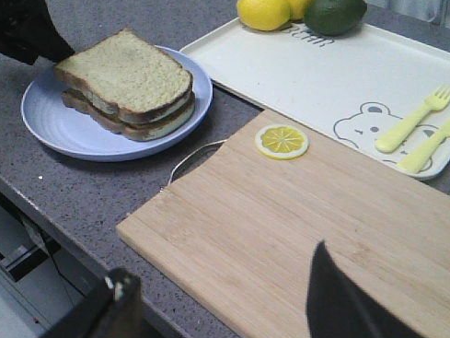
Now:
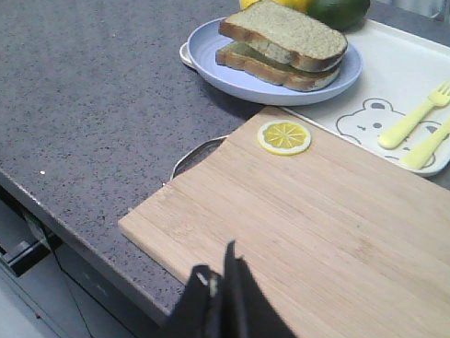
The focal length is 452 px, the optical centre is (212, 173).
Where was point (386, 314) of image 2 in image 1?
hidden
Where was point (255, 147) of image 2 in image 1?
[253, 152]
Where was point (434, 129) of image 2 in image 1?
[431, 133]
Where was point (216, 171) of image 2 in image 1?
[214, 176]
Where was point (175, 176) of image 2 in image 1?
[173, 180]
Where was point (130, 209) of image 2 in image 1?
[128, 214]
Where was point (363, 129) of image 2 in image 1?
[361, 133]
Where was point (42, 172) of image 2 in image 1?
[40, 177]
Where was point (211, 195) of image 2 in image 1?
[209, 200]
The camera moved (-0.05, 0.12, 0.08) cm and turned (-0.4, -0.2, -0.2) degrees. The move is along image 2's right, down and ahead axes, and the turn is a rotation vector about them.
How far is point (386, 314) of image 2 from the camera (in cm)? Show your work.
In image 1: hidden, so can't triangulate
Depth by eye ≈ 35.1 cm
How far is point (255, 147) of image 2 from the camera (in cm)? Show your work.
In image 1: (253, 152)
Lens distortion: small
Corrected for the turn = (253, 152) rotated by (0.4, 0.2, 0.2) degrees = (255, 149)
Shift in y = 149 - 147 = 2 px, too small to triangulate
Depth by eye ≈ 48.7 cm
